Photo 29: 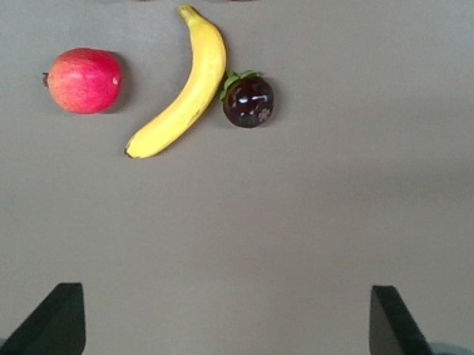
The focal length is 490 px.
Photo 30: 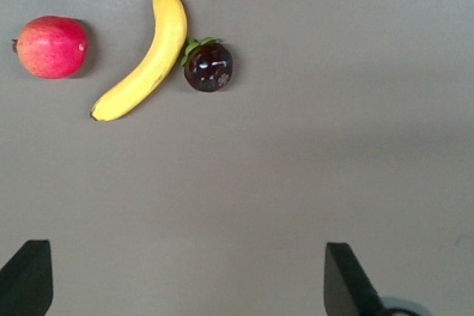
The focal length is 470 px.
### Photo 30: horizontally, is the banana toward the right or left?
left

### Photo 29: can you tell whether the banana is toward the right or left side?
left

